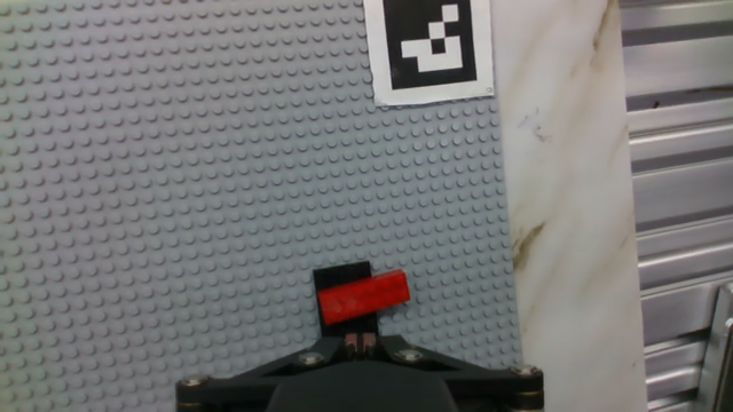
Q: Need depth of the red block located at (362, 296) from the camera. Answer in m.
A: I'd say 0.278 meters.
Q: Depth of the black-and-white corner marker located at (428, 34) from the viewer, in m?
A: It's about 0.286 meters away.
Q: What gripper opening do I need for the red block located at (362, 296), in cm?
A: Probably around 1.8 centimeters.
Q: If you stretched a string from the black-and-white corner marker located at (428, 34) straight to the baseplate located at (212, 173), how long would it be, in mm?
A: Straight line: 139 millimeters.
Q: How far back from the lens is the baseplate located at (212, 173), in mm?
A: Roughly 267 millimeters from the viewpoint.
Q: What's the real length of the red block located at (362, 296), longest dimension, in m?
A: Approximately 0.048 meters.
